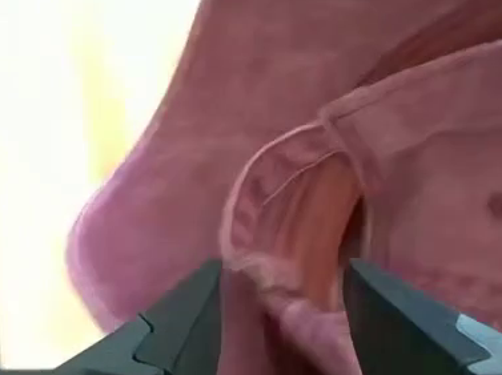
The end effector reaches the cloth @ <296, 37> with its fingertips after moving 0.6 cm right, 6.0 cm up and 8.0 cm forward.
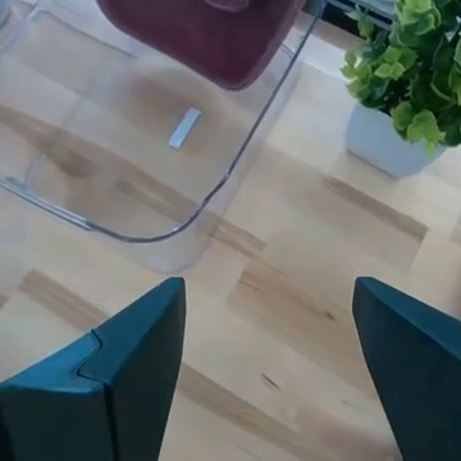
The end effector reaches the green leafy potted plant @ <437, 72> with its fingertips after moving 10.2 cm right, 5.8 cm up and 15.7 cm forward.
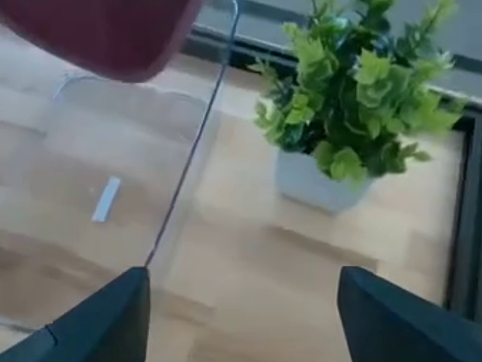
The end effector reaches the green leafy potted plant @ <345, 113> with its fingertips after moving 6.8 cm right, 1.6 cm up and 18.1 cm forward.
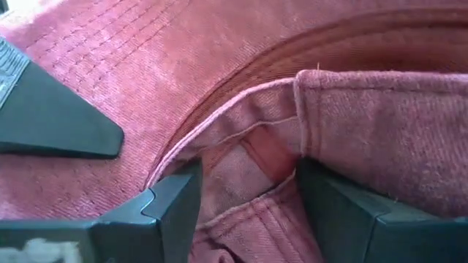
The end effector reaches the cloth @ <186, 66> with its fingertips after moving 3.2 cm left, 4.6 cm up and 1.7 cm forward.
